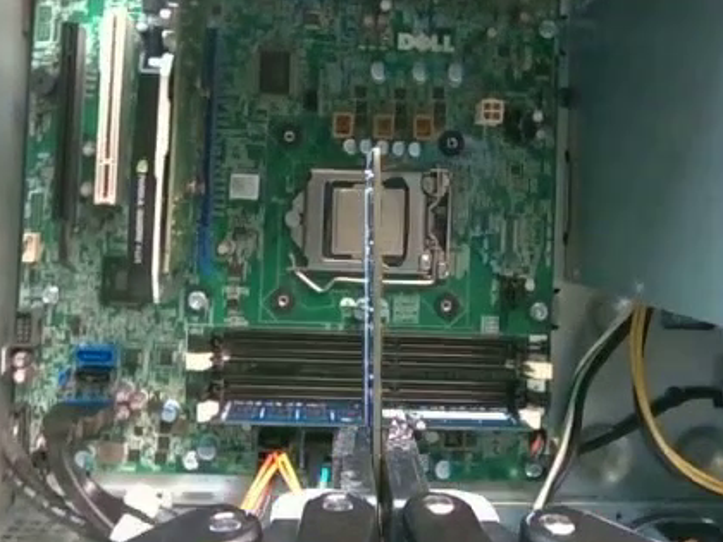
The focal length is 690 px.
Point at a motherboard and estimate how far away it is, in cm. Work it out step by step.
Pixel: (214, 102)
Edge pixels: (24, 188), (552, 203)
Size in pixels = sqrt((552 - 24)**2 + (203 - 188)**2) = 528 px
Actual size ~ 24.3 cm
Depth = focal length * actual size / size in pixels = 690 * 24.3 / 528 = 31.8 cm
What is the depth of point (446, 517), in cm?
11.1
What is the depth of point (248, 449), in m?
0.310
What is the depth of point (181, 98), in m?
0.247
